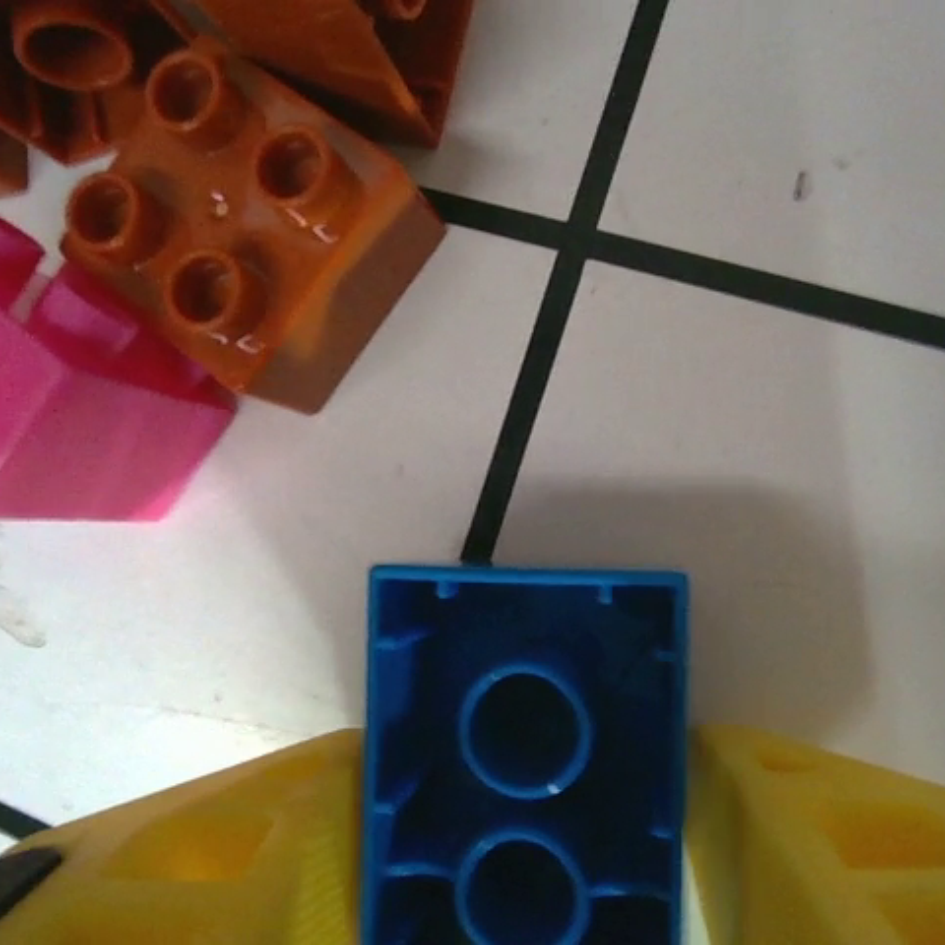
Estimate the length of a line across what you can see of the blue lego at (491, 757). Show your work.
True size ~ 3.2 cm
Edge pixels: (368, 754), (684, 762)
Size in the image = sqrt((684 - 368)**2 + (762 - 754)**2) = 316 px
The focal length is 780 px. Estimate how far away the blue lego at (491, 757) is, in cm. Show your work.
Depth = focal length * true size / size in the image = 780 * 3.2 / 316 = 7.9 cm
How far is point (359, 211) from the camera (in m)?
0.09
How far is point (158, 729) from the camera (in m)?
0.11
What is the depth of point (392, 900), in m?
0.08
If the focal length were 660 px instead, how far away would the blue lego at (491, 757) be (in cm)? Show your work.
Depth = focal length * true size / size in the image = 660 * 3.2 / 316 = 6.7 cm
